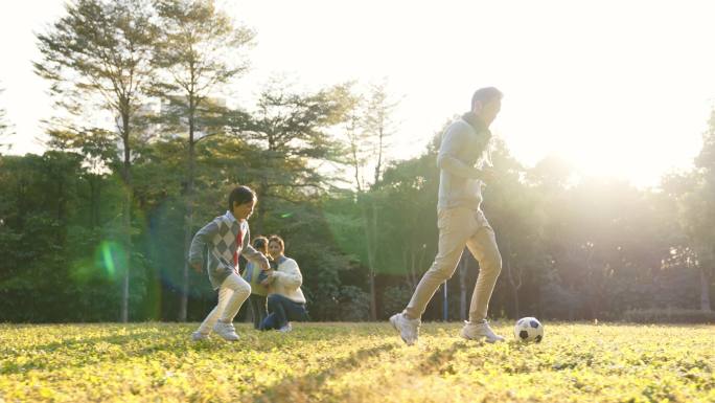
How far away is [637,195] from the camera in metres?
43.0

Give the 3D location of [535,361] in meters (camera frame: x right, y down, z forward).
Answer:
(1.45, 1.30, 5.79)

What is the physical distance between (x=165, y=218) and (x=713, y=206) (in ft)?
86.2

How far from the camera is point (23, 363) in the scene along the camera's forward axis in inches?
234

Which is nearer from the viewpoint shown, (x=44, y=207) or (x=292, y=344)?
(x=292, y=344)

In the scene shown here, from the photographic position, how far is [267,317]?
11.9m

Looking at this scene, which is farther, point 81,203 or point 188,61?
point 81,203

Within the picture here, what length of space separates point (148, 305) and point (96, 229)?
5.45 metres

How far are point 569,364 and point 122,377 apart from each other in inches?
135

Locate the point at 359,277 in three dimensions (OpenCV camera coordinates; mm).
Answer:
(96, 4659, 43406)

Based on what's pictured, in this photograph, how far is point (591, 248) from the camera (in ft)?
145

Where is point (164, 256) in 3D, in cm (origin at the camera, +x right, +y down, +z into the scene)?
(-1012, 291, 3731)

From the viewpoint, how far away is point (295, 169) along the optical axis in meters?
34.8

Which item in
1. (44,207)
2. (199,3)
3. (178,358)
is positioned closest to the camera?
(178,358)

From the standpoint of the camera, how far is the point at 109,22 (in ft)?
94.3

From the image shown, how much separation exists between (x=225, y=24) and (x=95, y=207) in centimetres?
1347

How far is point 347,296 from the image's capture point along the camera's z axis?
39906 millimetres

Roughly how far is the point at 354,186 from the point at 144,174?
38.5 ft

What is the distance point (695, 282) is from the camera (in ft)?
153

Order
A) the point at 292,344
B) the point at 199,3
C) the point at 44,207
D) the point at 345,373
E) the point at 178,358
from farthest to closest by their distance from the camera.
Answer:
the point at 44,207 > the point at 199,3 > the point at 292,344 > the point at 178,358 > the point at 345,373

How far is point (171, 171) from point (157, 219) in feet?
21.7

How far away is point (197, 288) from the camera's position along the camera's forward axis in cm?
3634

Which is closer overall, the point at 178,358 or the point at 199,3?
the point at 178,358
